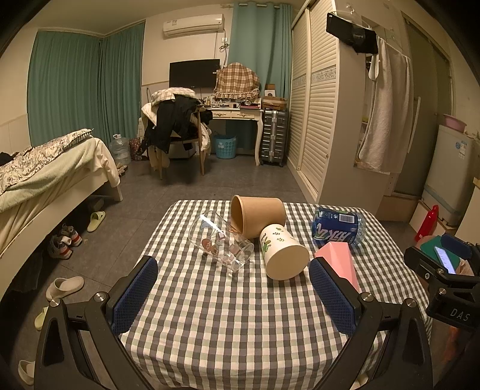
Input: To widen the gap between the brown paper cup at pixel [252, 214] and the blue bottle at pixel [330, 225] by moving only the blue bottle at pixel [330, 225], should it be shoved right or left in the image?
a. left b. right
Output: b
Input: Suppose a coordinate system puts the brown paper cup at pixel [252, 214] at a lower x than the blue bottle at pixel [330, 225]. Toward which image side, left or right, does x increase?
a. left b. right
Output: b
